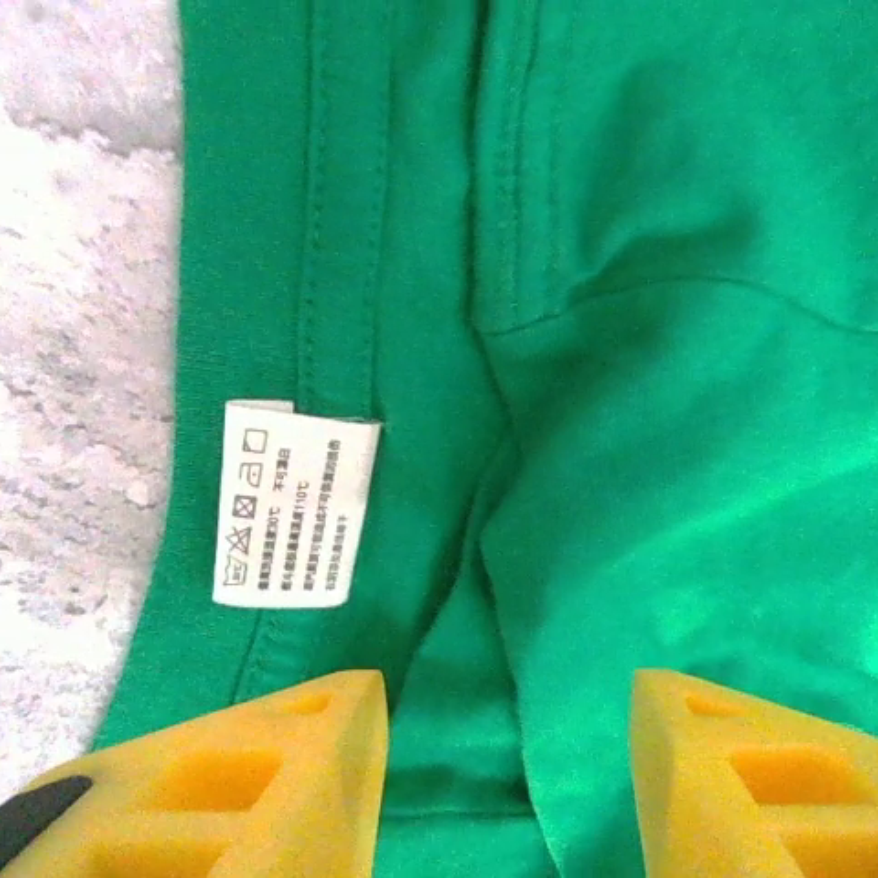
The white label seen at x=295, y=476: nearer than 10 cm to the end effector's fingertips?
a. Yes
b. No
a
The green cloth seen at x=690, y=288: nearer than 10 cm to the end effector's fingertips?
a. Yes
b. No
a
